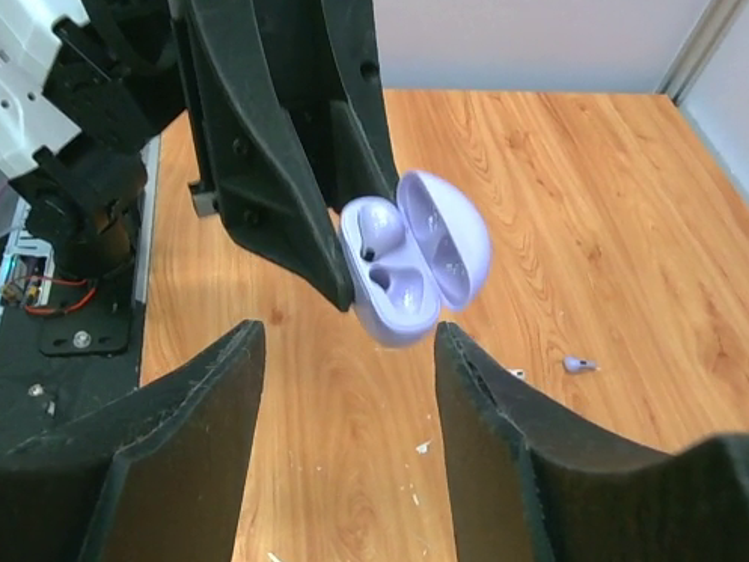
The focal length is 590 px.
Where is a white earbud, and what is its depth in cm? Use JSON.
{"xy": [380, 219], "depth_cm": 18.2}
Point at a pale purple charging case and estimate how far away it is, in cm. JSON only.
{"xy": [440, 267], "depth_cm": 17.7}
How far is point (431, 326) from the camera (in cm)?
17.5
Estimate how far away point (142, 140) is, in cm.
33.3
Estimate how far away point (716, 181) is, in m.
0.752
